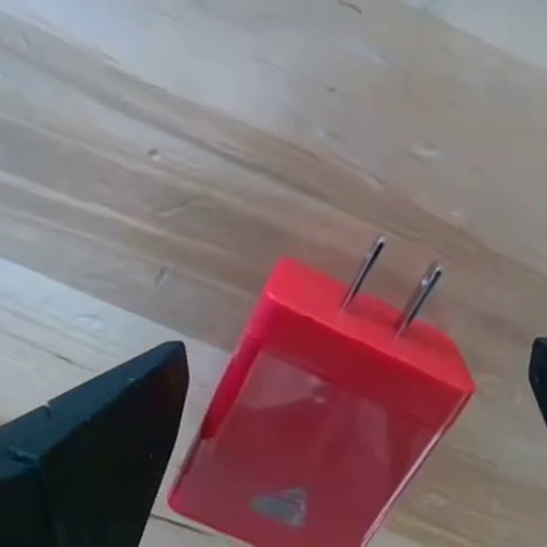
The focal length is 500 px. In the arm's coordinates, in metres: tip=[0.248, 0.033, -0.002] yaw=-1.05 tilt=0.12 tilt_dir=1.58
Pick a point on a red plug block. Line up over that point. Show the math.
Red plug block: at (345, 392)
Going straight down, the gripper lands at: (370, 357)
Offset right in the image ≈ -0.005 m
Offset up in the image ≈ -0.001 m
Image right, in the arm's axes = (cos(yaw), sin(yaw)) = (cos(-1.05), sin(-1.05)) = (0.498, -0.867)
Image up, in the arm's axes = (-sin(yaw), cos(yaw)) = (0.867, 0.498)
Move = offset right × image right + offset up × image up = -0.005 × (0.498, -0.867) + (-0.001) × (0.867, 0.498) = (-0.003, 0.004) m
Target = tip + move = (0.248, 0.033) + (-0.003, 0.004) = (0.245, 0.037) m
Length of the move = √((-0.003)² + 0.004²) = 0.005 m
Lined up before moving (within 0.02 m)? 0.005 < 0.02, so yes
